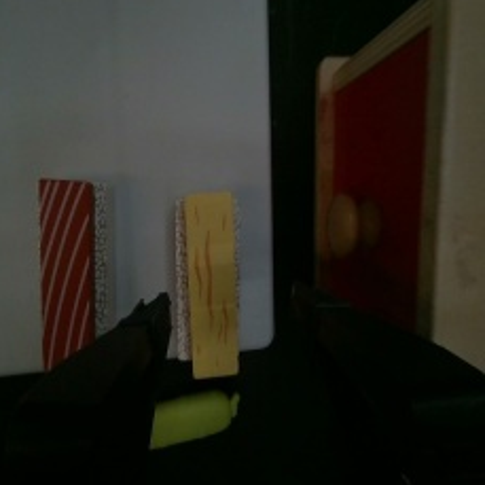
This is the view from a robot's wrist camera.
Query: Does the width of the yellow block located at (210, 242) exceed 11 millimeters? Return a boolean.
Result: true
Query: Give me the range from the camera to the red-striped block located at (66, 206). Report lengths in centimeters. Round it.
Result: I'd say 17 centimeters.
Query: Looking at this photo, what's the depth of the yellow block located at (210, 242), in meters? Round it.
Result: Estimated at 0.18 meters.
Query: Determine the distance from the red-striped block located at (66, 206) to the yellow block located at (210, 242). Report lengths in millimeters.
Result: 76 millimeters or so.
